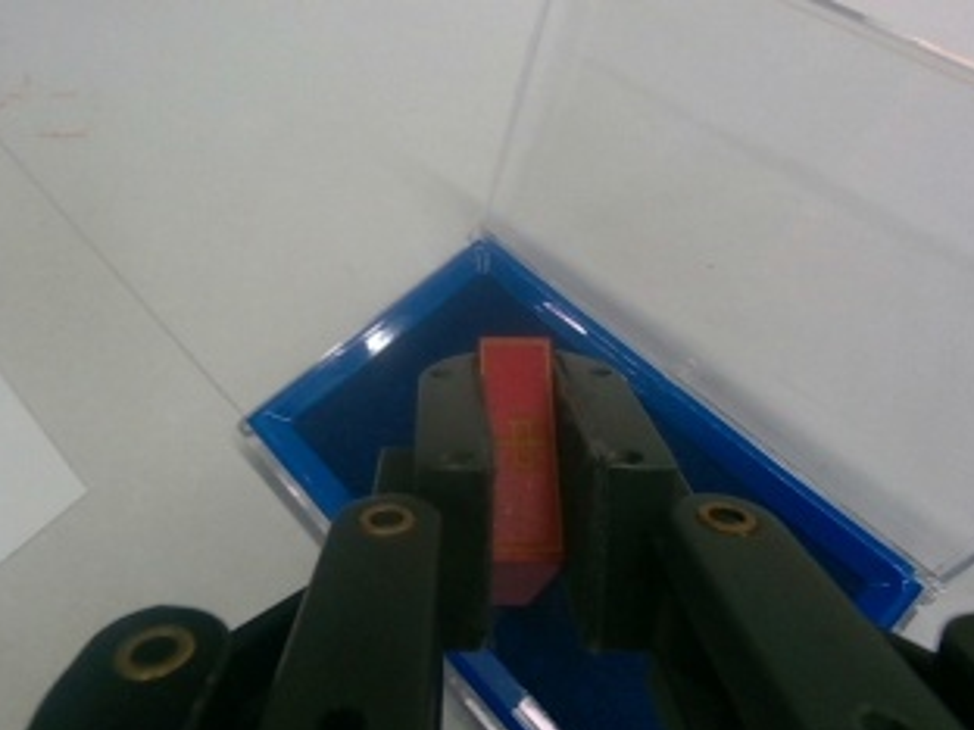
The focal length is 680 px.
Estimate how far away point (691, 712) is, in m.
0.066
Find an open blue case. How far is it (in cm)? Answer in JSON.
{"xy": [341, 419], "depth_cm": 16.8}
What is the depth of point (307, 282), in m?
0.210
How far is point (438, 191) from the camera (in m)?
0.224
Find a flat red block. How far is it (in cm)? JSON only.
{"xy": [519, 469], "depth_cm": 9.4}
